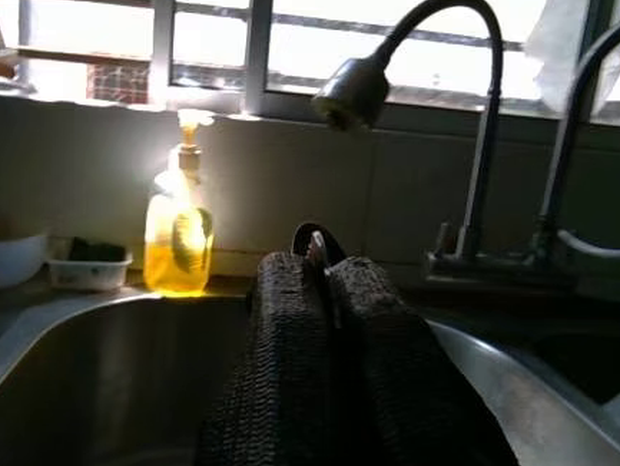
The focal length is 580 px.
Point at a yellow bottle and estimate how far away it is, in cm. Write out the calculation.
Position in the image: (178, 221)
Endpoints: (176, 296), (185, 111)
Span in pixels = √((185 - 176)² + (296 - 111)²) = 185 px
Physical span ≈ 20.7 cm
Distance from the camera = focal length × physical span / span in pixels = 580 × 20.7 / 185 = 64.9 cm
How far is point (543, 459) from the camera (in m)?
0.486
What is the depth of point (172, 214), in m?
0.630
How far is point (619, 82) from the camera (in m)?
0.809
